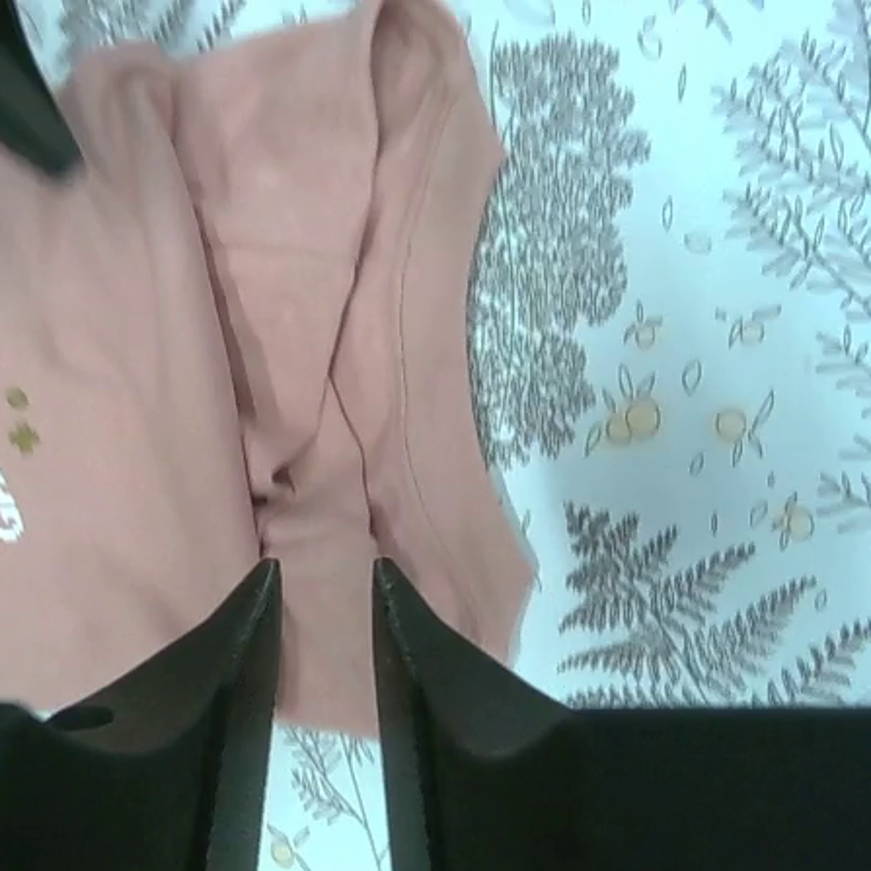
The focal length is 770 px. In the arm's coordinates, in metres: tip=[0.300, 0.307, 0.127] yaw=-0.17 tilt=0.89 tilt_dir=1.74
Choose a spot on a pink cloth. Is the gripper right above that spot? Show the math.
Pink cloth: at (178, 365)
Spot straight below the gripper: (456, 518)
Offset right in the image ~ -0.089 m
Offset up in the image ~ 0.052 m
Image right, in the arm's axes = (cos(yaw), sin(yaw)) = (cos(-0.17), sin(-0.17)) = (0.986, -0.169)
Image up, in the arm's axes = (-sin(yaw), cos(yaw)) = (0.169, 0.986)
Move = offset right * image right + offset up * image up = -0.089 * (0.986, -0.169) + 0.052 * (0.169, 0.986) = (-0.079, 0.066) m
Goal = tip + move = (0.300, 0.307) + (-0.079, 0.066) = (0.221, 0.373) m
Distance to move = sqrt((-0.079)**2 + 0.066**2) = 0.103 m
Lined up (within 0.02 m)? 0.103 >= 0.02, so no
